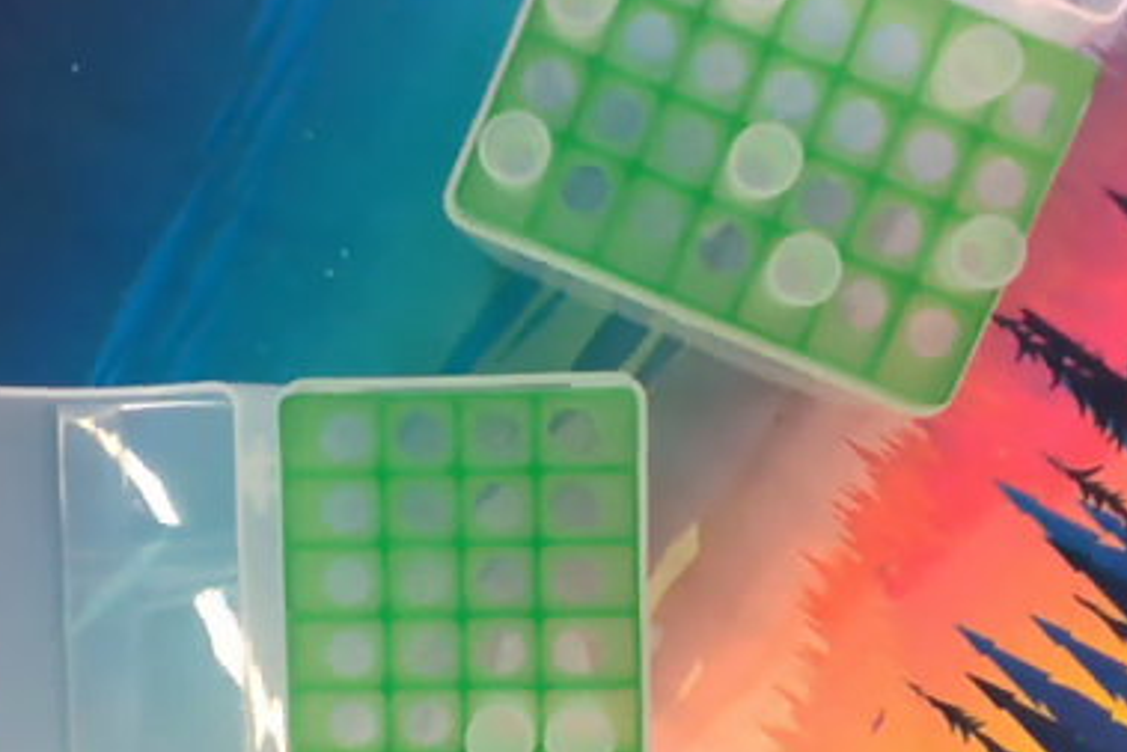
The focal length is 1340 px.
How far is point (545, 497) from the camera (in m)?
0.312
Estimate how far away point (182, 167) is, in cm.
44.2
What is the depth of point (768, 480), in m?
0.441
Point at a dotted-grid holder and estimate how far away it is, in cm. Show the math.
Position in the image: (768, 138)
Edges: (512, 42), (1023, 254)
Size in pixels = √((1023 - 512)² + (254 - 42)²) = 553 px
Actual size ≈ 12.0 cm
Depth = focal length · actual size / size in pixels = 1340 · 12.0 / 553 = 29.1 cm
